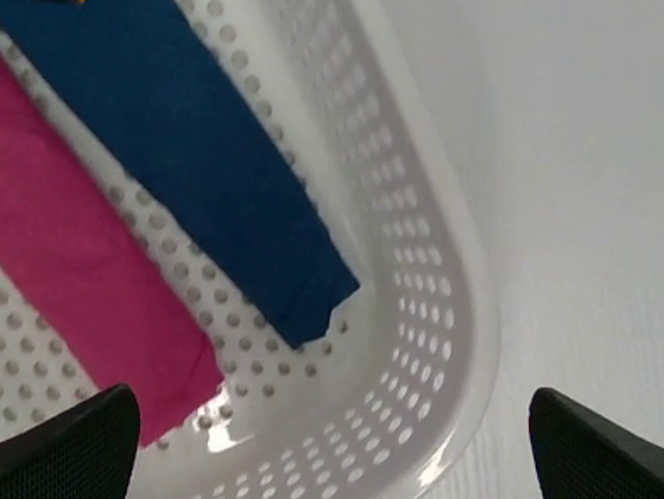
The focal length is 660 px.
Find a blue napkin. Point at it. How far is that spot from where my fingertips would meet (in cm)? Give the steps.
Where the fingertips would meet: at (329, 405), depth: about 14.9 cm
Blue napkin: at (120, 54), depth: about 26.9 cm
Ahead = object depth - fingertip depth = 26.9 - 14.9 = 12.0 cm
Right of the fingertips: about -8.8 cm
Down from the fingertips: about -12.8 cm
Total distance = sqrt(ahead^2 + right^2 + down^2) = sqrt(12.0^2 + (-8.8)^2 + (-12.8)^2) = 19.6 cm
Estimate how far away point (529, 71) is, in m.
0.304
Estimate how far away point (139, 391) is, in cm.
27.5
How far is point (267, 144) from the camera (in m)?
0.279
